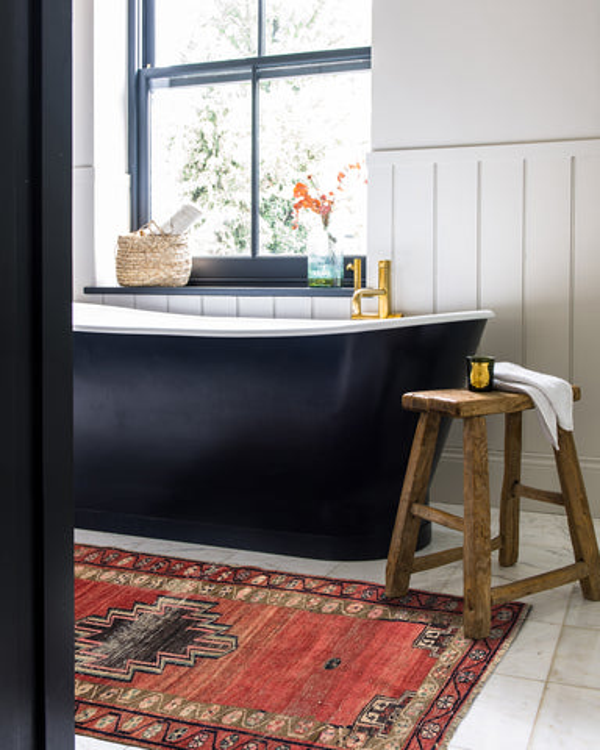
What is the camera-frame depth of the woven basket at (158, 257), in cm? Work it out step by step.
Opposite edges: (115, 258), (192, 258)
Real span across the line of sight ~ 33.1 cm
Span in the image = 192 - 115 = 77 px
Focal length ~ 820 px
Distance from the camera = focal length * real span / span in the image = 820 * 33.1 / 77 = 352.5 cm
